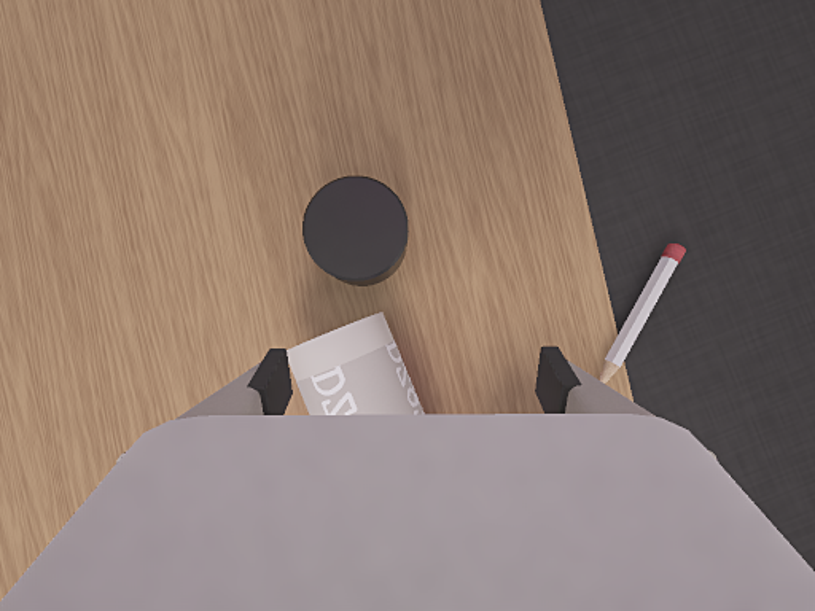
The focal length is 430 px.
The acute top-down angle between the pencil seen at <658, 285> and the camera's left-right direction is 60°.
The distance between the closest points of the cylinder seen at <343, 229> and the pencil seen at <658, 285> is 12.3 centimeters.
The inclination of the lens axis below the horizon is 88°.
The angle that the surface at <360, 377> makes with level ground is 15°.
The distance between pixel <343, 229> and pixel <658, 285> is 17.0 centimeters.
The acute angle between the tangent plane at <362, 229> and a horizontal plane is 0°.
